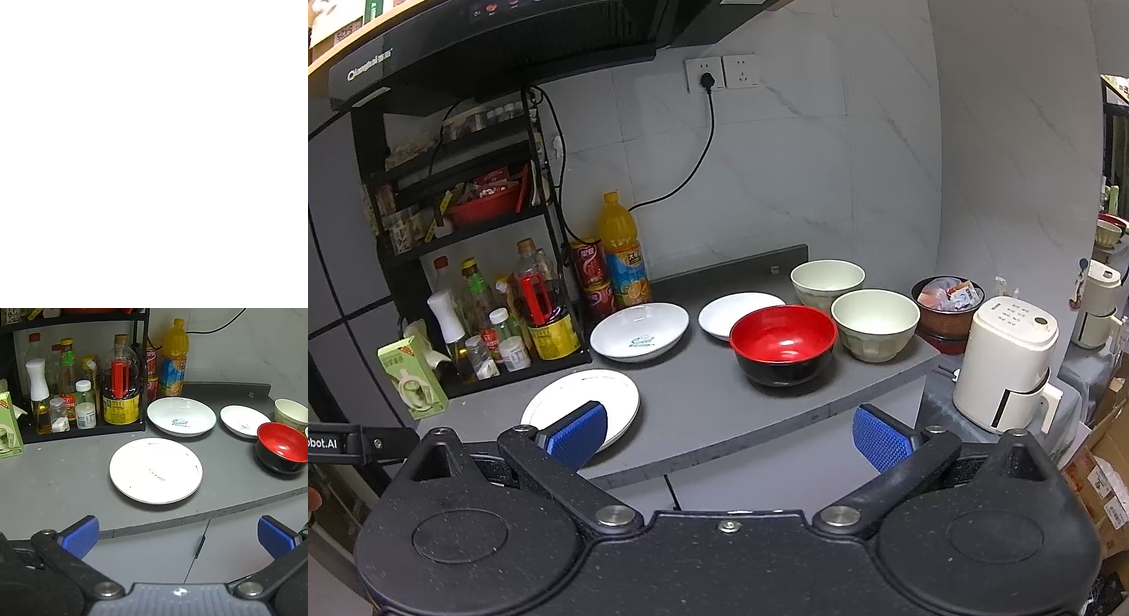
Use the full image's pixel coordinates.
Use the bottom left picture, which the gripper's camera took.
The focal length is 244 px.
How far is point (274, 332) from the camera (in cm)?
78.9
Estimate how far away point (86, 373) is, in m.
0.551
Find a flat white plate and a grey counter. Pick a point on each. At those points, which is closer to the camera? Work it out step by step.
Flat white plate: pixel (156, 470), depth: about 53.5 cm
Grey counter: pixel (50, 483), depth: about 46.8 cm
Depths: 46.8 < 53.5
Closer to the camera: grey counter
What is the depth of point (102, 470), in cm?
52.1
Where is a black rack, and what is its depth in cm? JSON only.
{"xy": [67, 320], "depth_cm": 43.4}
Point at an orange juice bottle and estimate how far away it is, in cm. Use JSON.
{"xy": [174, 358], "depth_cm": 66.7}
